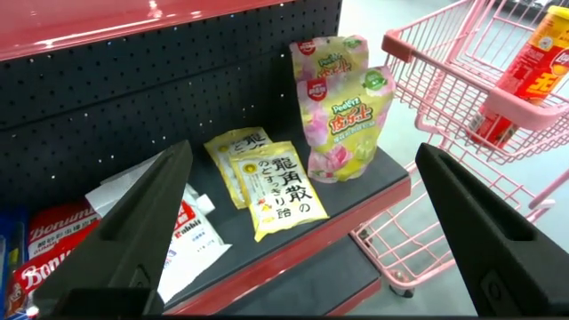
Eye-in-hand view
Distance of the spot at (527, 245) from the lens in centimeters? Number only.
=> 7.6
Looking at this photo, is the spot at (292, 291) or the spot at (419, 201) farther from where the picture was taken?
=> spot at (419, 201)
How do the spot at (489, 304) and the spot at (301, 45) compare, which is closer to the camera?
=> spot at (489, 304)
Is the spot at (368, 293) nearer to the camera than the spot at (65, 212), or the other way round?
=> spot at (65, 212)
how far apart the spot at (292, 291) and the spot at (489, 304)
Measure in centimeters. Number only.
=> 81.3
